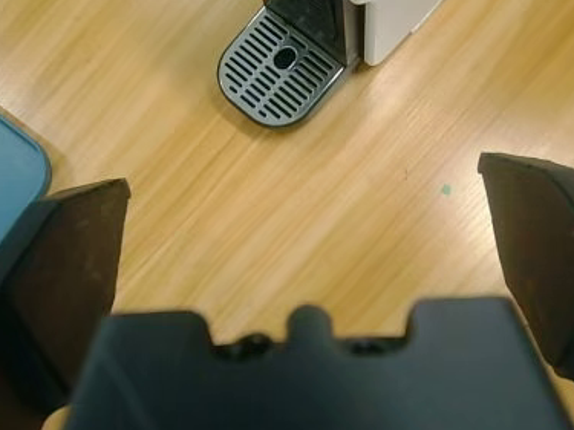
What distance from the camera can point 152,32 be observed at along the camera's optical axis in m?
0.396

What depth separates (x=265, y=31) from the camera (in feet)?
1.148

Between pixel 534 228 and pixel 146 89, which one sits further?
pixel 146 89

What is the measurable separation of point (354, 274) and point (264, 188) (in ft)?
0.321

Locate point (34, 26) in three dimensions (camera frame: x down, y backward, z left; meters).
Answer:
(-0.169, -0.415, 0.226)

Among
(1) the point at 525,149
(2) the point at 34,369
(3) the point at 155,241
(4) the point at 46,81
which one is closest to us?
(2) the point at 34,369

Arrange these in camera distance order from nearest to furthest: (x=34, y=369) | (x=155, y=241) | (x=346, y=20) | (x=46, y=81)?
(x=34, y=369)
(x=346, y=20)
(x=155, y=241)
(x=46, y=81)

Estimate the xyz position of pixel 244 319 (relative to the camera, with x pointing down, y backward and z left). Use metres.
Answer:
(0.080, -0.351, 0.033)

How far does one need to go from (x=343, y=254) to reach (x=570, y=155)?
0.184m

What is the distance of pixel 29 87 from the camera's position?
0.407 m

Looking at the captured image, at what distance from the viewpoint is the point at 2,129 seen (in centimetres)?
40.2

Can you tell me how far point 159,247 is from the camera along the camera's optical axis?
369 mm

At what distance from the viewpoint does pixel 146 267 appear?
369 millimetres

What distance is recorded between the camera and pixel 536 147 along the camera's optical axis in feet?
1.091

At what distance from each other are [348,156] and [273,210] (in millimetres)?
73

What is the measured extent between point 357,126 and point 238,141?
0.319ft

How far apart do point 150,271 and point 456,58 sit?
0.968 feet

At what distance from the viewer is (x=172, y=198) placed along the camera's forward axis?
0.373m

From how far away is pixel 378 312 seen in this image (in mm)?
336

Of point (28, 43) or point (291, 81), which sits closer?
point (291, 81)

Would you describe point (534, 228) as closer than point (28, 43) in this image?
Yes

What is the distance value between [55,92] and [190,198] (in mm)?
157

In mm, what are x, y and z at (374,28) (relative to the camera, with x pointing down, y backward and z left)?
(-122, -295, -57)
